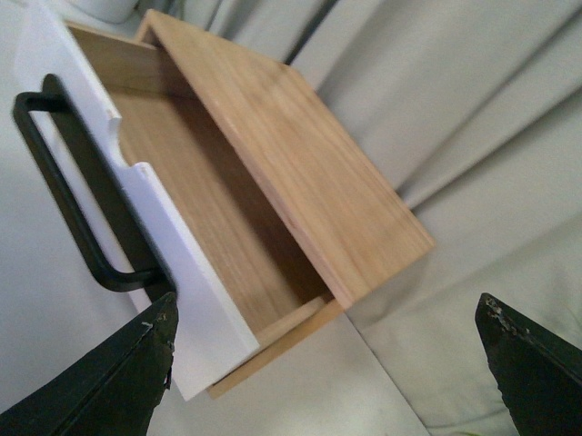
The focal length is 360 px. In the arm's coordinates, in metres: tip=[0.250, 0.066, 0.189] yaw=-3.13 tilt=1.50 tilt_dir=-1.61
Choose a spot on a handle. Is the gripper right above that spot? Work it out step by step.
Handle: pixel (65, 191)
Spot straight below the gripper: below the image
Gap right in the image ≈ -0.095 m
Gap up in the image ≈ 0.126 m
Image right, in the arm's axes = (cos(yaw), sin(yaw)) = (cos(-3.13), sin(-3.13)) = (-1.000, -0.012)
Image up, in the arm's axes = (-sin(yaw), cos(yaw)) = (0.012, -1.000)
Move = gap right × image right + gap up × image up = -0.095 × (-1.000, -0.012) + 0.126 × (0.012, -1.000) = (0.097, -0.125) m
Target = tip + move = (0.250, 0.066) + (0.097, -0.125) = (0.347, -0.059) m
Distance to move = √(0.097² + (-0.125)²) = 0.158 m
Lined up (within 0.02 m)? 0.158 ≥ 0.02, so no
